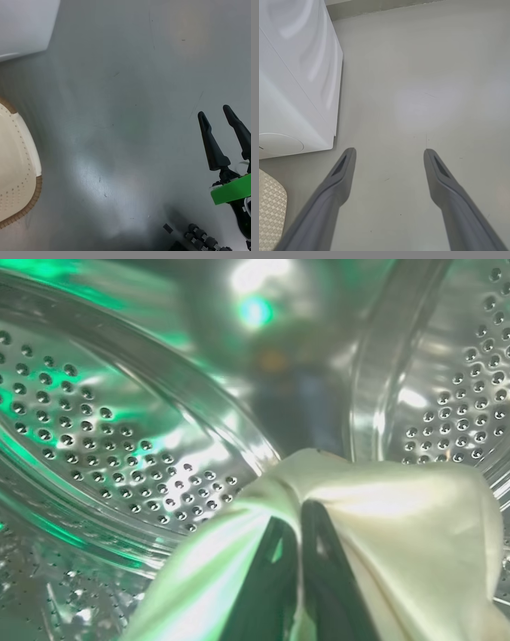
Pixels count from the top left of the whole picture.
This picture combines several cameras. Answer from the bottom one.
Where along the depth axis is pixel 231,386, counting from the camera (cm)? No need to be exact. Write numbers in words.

twenty-seven centimetres

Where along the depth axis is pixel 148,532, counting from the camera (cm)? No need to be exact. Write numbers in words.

thirty-four centimetres

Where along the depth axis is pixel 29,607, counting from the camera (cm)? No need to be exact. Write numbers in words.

twenty-eight centimetres

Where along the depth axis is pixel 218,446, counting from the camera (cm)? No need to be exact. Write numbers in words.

thirty-one centimetres

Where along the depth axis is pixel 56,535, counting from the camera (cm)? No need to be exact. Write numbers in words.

thirty-two centimetres

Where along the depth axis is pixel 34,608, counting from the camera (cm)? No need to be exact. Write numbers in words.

twenty-eight centimetres

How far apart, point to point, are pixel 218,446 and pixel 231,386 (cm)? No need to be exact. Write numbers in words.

six centimetres

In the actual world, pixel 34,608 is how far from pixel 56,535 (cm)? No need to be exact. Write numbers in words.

six centimetres

